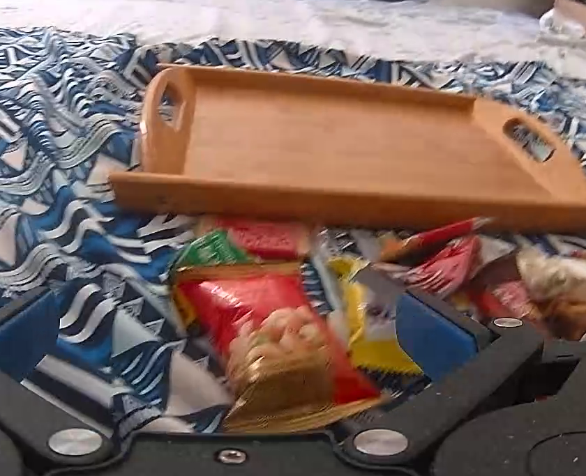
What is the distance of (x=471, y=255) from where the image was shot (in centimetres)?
26.3

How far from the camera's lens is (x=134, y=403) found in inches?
7.25

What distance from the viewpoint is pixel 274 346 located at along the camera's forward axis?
18.6 centimetres

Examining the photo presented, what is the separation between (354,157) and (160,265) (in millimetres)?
196

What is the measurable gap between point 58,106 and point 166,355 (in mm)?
314

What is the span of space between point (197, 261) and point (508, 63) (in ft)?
2.388

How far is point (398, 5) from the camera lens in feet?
4.136

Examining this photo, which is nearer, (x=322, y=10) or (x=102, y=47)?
(x=102, y=47)

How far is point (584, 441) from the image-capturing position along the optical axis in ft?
0.197

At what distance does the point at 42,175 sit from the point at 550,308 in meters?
0.310

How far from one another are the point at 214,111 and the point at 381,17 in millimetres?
805

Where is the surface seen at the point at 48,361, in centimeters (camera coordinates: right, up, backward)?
(-9.3, -5.1, -18.4)

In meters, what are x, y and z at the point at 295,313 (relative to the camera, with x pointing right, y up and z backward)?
(0.001, -0.029, -0.200)

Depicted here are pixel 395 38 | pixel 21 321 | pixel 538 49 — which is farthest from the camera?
pixel 538 49

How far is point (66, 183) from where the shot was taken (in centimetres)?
28.2

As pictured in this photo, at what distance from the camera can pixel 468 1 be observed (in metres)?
1.677

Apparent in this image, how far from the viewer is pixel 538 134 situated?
1.461ft

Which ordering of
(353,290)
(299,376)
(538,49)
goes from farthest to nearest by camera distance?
(538,49) > (353,290) > (299,376)

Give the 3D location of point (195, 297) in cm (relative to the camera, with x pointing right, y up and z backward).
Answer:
(-4.1, -2.6, -22.0)

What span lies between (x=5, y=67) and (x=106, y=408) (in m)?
0.493

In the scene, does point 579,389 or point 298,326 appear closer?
point 579,389

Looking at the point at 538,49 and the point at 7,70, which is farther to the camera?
the point at 538,49

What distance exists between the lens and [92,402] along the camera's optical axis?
0.576 ft
